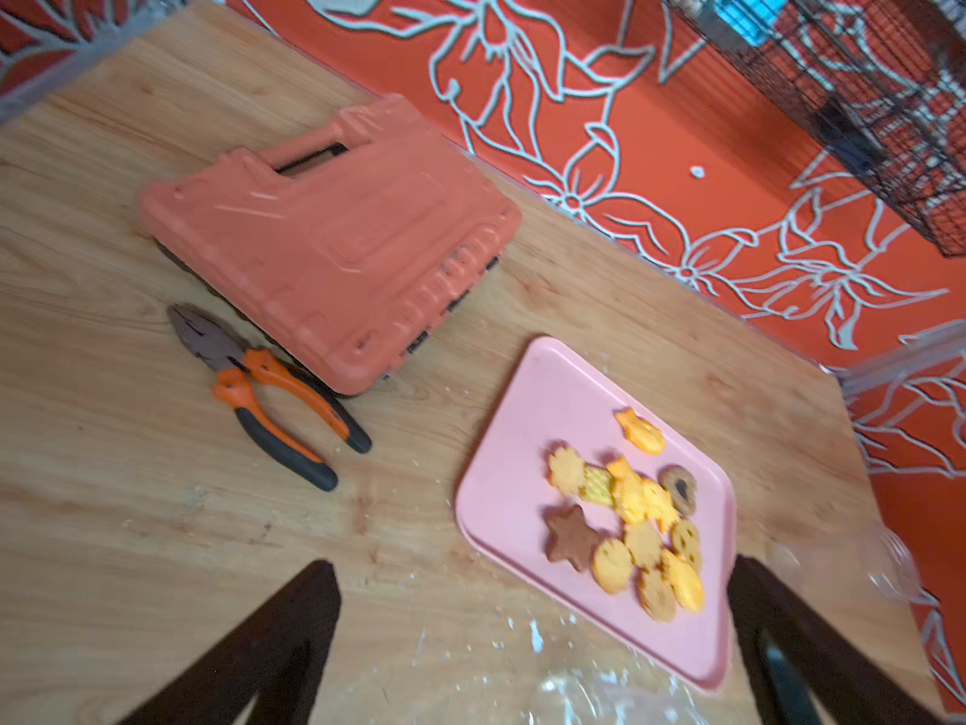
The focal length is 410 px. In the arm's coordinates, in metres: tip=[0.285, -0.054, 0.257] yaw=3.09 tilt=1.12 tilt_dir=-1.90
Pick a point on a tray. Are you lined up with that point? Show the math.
Tray: pixel (560, 403)
Where the gripper would land if lowered vertically: (352, 613)
Offset right in the picture ≈ 0.172 m
Offset up in the picture ≈ 0.183 m
Picture right, in the arm's axes = (cos(yaw), sin(yaw)) = (cos(3.09), sin(3.09)) = (-0.999, 0.052)
Picture up, in the arm's axes = (-sin(yaw), cos(yaw)) = (-0.052, -0.999)
Move = offset right × picture right + offset up × picture up = 0.172 × (-0.999, 0.052) + 0.183 × (-0.052, -0.999) = (-0.181, -0.174) m
Goal = tip + move = (0.285, -0.054) + (-0.181, -0.174) = (0.104, -0.228) m
Distance to move = √((-0.181)² + (-0.174)²) = 0.251 m
Lined up (within 0.02 m)? 0.251 ≥ 0.02, so no
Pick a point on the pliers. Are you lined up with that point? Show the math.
Pliers: pixel (210, 343)
Where the gripper would land if lowered vertically: (352, 613)
Offset right in the picture ≈ -0.132 m
Offset up in the picture ≈ 0.150 m
Picture right, in the arm's axes = (cos(yaw), sin(yaw)) = (cos(3.09), sin(3.09)) = (-0.999, 0.052)
Picture up, in the arm's axes = (-sin(yaw), cos(yaw)) = (-0.052, -0.999)
Move = offset right × picture right + offset up × picture up = -0.132 × (-0.999, 0.052) + 0.150 × (-0.052, -0.999) = (0.124, -0.157) m
Goal = tip + move = (0.285, -0.054) + (0.124, -0.157) = (0.409, -0.211) m
Distance to move = √(0.124² + (-0.157)²) = 0.200 m
Lined up (within 0.02 m)? 0.200 ≥ 0.02, so no
